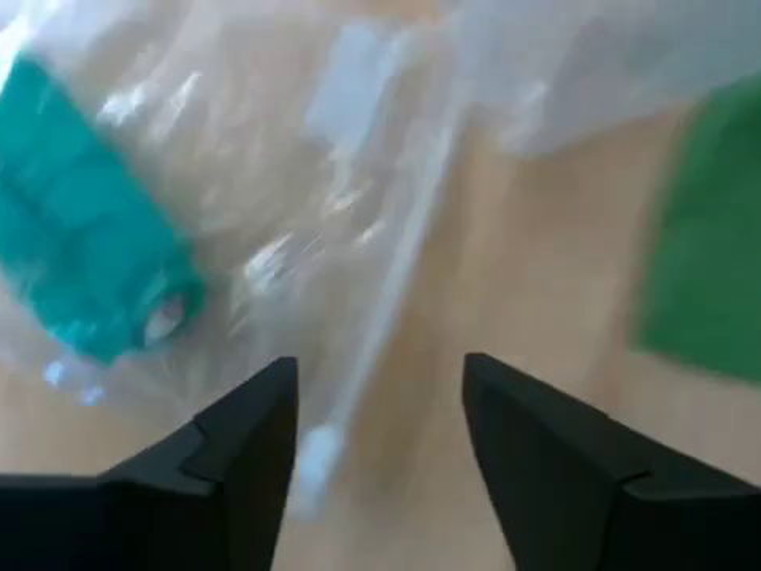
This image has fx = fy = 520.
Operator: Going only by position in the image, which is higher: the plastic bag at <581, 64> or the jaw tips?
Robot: the plastic bag at <581, 64>
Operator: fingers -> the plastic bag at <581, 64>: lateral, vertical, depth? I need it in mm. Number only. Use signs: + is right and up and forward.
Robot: +74, +68, +90
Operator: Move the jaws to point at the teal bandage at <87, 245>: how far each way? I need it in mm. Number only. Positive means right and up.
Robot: -81, +16
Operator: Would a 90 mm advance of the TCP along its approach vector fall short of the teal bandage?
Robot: nope
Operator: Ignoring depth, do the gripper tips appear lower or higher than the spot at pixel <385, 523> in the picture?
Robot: higher
